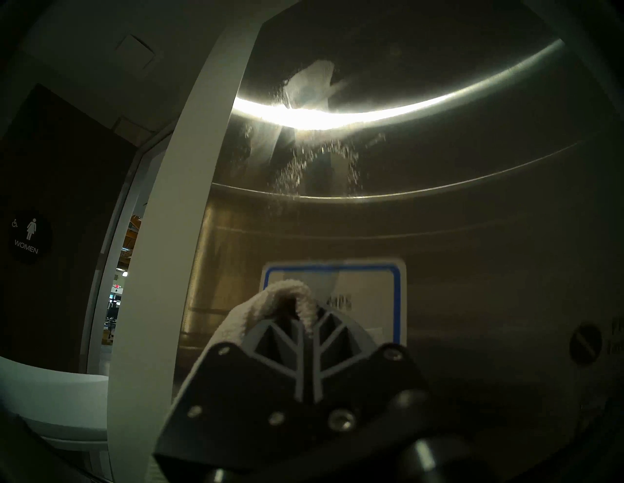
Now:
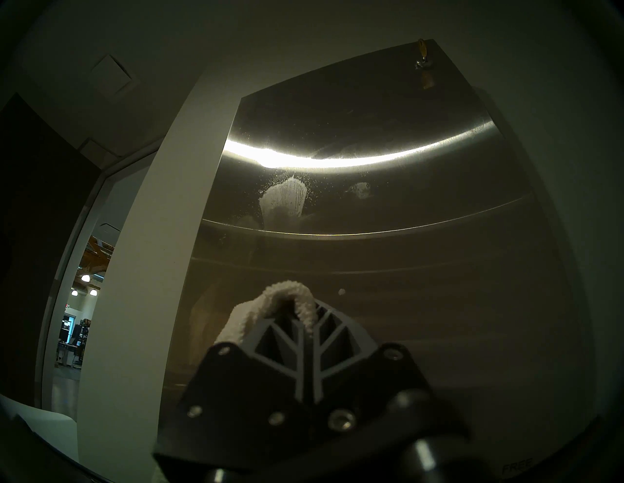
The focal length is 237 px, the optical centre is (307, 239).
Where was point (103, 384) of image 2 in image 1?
[138, 317]
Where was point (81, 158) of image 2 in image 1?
[116, 137]
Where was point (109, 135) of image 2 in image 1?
[140, 112]
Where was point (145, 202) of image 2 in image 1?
[176, 146]
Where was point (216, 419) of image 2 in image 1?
on the gripper
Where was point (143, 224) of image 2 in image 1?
[176, 164]
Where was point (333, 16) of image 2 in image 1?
out of view
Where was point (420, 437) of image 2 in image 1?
on the gripper
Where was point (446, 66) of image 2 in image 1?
out of view
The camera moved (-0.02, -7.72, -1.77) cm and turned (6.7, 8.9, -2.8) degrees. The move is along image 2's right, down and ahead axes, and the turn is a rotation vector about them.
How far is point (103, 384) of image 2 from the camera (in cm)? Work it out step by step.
Match in image 1: (138, 317)
Lens distortion: too large to triangulate
Depth by eye ≈ 27.4 cm
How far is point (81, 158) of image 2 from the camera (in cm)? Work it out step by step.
Match in image 1: (116, 137)
Lens distortion: too large to triangulate
Depth by eye ≈ 134.0 cm
